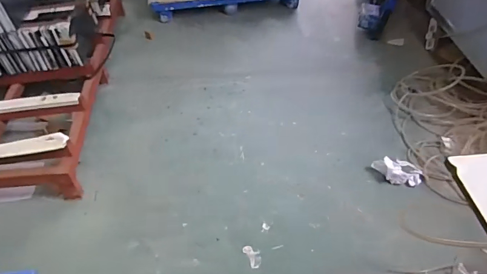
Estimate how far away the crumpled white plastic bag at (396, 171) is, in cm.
160.9
